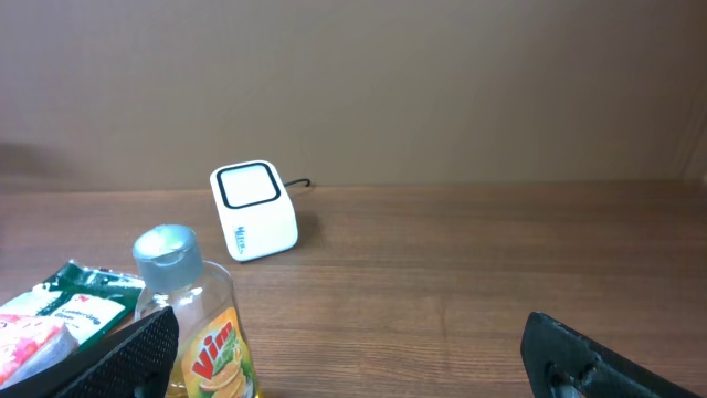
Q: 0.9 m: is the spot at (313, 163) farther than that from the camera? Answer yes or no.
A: no
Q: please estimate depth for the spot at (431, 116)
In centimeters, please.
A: The spot at (431, 116) has a depth from the camera of 57 cm.
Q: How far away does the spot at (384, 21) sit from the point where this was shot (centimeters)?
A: The spot at (384, 21) appears at a camera distance of 52 cm.
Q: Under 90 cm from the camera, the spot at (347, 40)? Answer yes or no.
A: yes
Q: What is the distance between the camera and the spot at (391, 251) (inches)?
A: From the lens, the spot at (391, 251) is about 18 in away.
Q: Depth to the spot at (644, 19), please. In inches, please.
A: The spot at (644, 19) lies at roughly 19 in from the camera.
